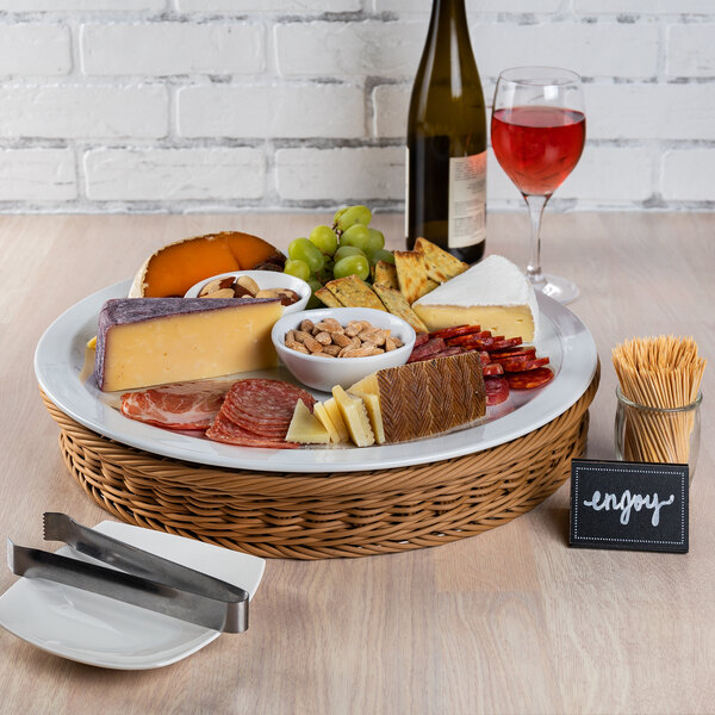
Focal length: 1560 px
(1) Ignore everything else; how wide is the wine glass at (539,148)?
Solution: 0.080 m
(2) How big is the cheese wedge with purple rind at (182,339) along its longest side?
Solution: 0.143 m
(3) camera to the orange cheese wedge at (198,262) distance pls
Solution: 1.334 m
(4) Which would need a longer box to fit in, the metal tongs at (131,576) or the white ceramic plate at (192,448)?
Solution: The white ceramic plate
